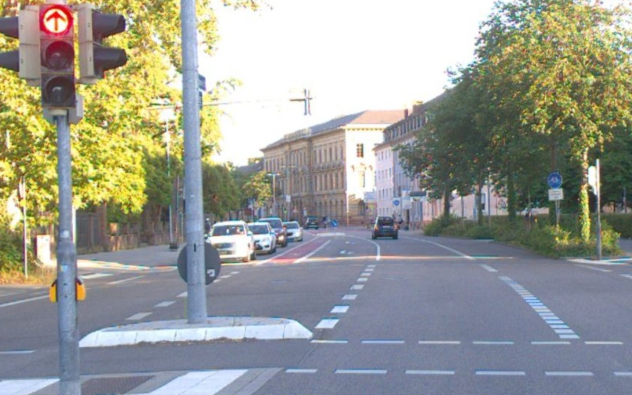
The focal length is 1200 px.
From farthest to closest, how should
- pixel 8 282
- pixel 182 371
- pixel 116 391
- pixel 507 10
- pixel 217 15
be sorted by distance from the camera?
pixel 507 10, pixel 217 15, pixel 8 282, pixel 182 371, pixel 116 391

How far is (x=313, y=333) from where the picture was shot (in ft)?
51.7

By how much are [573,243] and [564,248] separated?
1.32 ft

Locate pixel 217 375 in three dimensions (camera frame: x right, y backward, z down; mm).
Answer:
(-948, -11907, 1654)

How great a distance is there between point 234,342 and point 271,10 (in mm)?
28399

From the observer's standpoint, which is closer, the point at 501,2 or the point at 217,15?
the point at 217,15

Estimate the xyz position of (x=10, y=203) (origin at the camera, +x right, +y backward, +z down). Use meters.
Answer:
(-9.36, -38.47, 0.18)

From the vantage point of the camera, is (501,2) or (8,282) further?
(501,2)

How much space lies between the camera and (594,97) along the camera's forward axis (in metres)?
42.9

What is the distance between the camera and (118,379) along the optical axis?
12191mm

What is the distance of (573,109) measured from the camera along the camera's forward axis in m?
42.9

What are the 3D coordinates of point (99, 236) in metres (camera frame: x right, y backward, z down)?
(-11.27, -64.91, 1.96)

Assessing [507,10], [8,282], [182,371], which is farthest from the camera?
[507,10]

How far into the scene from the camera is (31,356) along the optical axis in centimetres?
1517

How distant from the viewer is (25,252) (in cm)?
3826

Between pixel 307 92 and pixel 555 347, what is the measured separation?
28.5 metres

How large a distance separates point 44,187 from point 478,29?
70.2 feet

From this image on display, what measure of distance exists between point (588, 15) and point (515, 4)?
851 cm

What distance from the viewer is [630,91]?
162 feet

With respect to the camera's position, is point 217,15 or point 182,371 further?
point 217,15

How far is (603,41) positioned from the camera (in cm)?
4028

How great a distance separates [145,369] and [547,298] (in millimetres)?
11213

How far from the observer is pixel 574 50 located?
4045 cm
